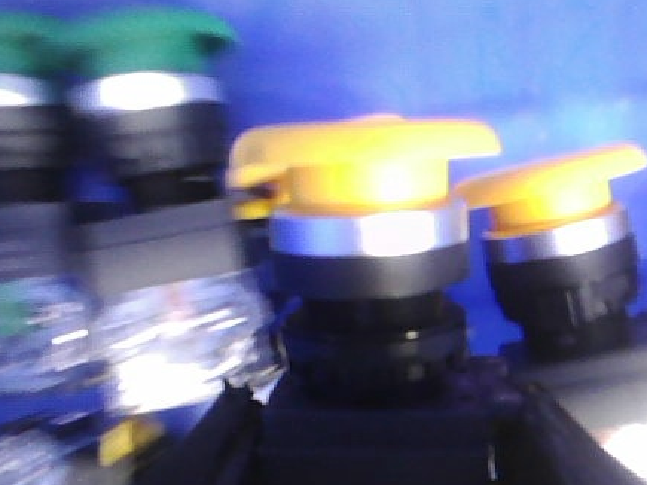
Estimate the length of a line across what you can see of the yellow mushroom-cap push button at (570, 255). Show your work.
Real span: about 3.9 cm
Edge pixels: (547, 159), (593, 350)
Apparent span = sqrt((593 - 547)^2 + (350 - 159)^2) = 196 px
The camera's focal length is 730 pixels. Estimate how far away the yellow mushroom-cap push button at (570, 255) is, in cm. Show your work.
Distance = focal length * real span / apparent span = 730 * 3.9 / 196 = 14.5 cm
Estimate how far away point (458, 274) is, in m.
0.108
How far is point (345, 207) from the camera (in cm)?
10.1
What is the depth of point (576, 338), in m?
0.146
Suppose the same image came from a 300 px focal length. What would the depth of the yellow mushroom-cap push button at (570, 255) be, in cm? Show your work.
Distance = focal length * real span / apparent span = 300 * 3.9 / 196 = 6.0 cm
